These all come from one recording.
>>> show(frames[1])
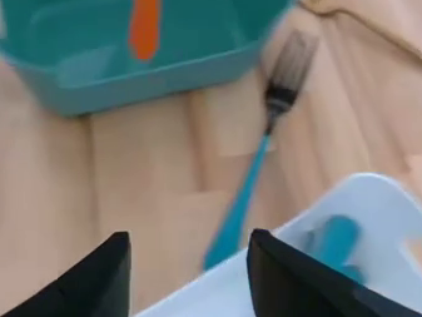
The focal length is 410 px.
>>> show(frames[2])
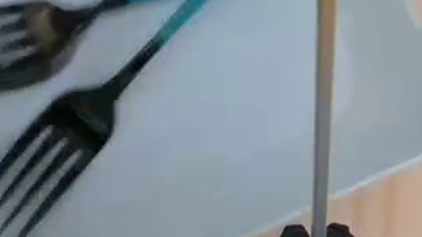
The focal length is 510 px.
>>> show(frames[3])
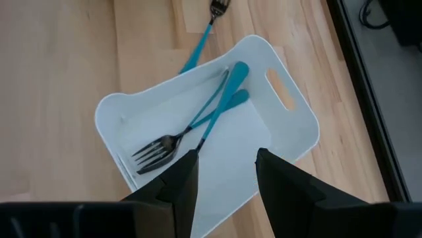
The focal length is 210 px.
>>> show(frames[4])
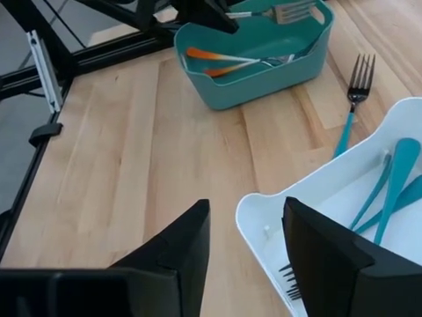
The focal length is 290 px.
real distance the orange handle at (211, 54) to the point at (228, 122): 127 mm
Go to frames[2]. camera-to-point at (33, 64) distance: 200 mm
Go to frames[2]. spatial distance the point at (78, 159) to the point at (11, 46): 48 mm
